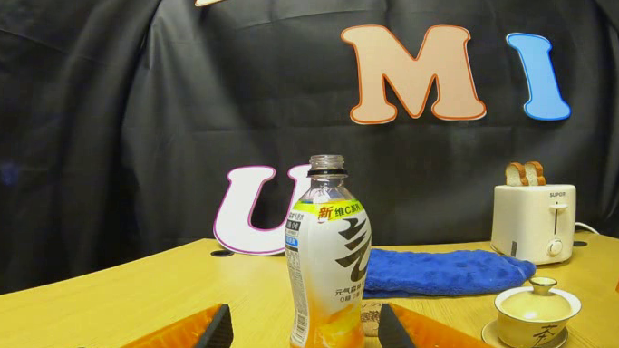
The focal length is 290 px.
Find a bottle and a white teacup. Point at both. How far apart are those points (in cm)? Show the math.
Bottle: at (326, 226), depth ≈ 16.6 cm
White teacup: at (527, 330), depth ≈ 15.1 cm
Offset across the image ≈ 19.3 cm
Depth offset = 16.6 − 15.1 = 1.5 cm
Distance = √(offset across the image² + depth offset²) = √(19.3² + 1.5²) = 19.4 cm
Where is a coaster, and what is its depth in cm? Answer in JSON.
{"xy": [491, 337], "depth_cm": 19.6}
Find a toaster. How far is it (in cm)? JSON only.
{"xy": [531, 237], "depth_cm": 37.3}
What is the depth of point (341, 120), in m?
0.689
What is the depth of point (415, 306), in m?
0.309
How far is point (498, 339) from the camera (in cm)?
18.9
